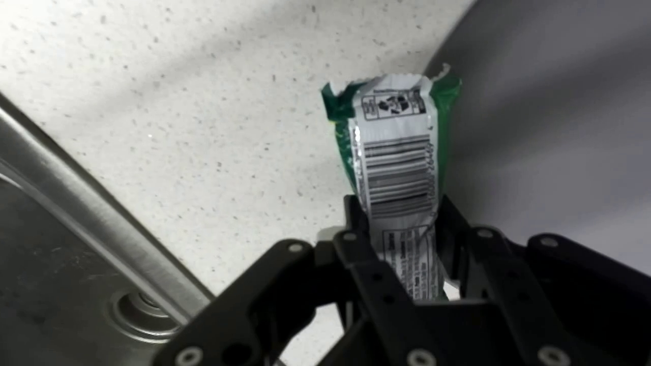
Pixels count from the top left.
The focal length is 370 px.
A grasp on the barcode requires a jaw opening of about 2.6 cm.
